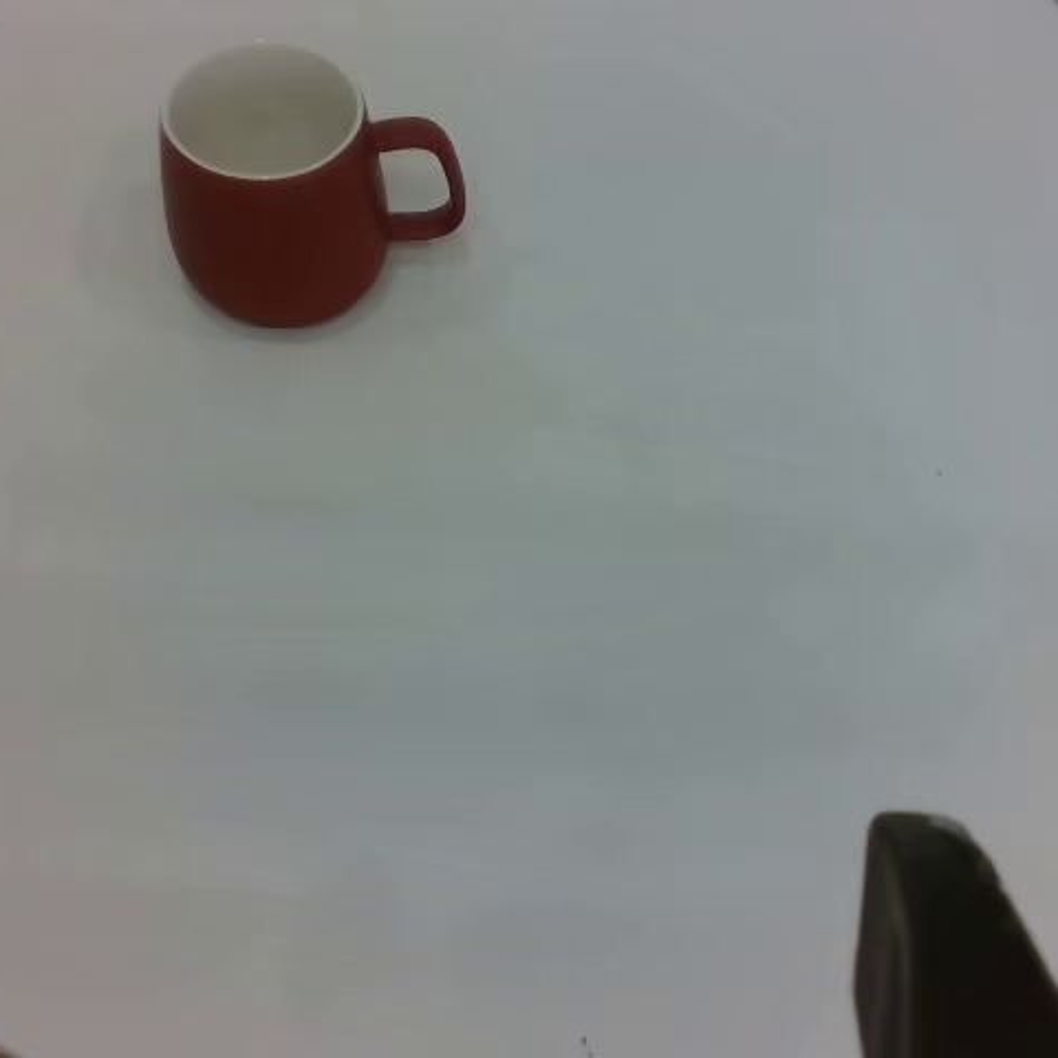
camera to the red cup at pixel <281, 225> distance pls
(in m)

About 0.522 metres

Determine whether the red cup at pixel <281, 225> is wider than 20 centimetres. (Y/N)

N

